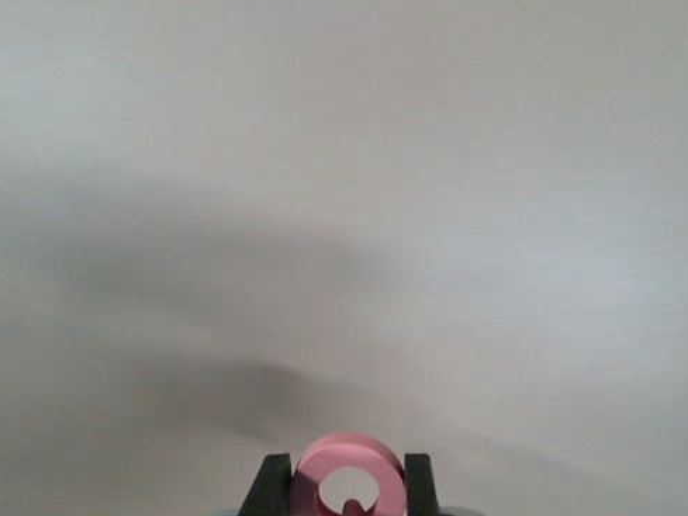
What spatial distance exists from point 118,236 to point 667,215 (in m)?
0.241

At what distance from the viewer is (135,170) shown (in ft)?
0.794

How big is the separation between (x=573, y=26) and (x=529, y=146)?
0.185ft

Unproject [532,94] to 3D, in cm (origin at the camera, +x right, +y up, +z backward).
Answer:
(8.3, 7.1, -23.6)

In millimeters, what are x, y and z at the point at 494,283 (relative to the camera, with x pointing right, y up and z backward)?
(66, -11, -236)

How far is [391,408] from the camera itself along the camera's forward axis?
23.7 centimetres

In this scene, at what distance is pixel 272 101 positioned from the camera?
24.0 centimetres

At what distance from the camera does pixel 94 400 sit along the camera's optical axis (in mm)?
242

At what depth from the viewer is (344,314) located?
23.8 centimetres

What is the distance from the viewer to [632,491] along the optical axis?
0.763ft

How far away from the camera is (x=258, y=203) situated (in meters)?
0.240

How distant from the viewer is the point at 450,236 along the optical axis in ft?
0.777

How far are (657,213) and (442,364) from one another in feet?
0.385

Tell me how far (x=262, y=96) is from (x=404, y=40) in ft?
0.216

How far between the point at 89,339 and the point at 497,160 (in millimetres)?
194

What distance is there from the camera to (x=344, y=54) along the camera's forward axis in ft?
0.784

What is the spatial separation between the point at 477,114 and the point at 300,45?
82mm

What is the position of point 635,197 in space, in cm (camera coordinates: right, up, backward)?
(12.9, 2.7, -23.3)
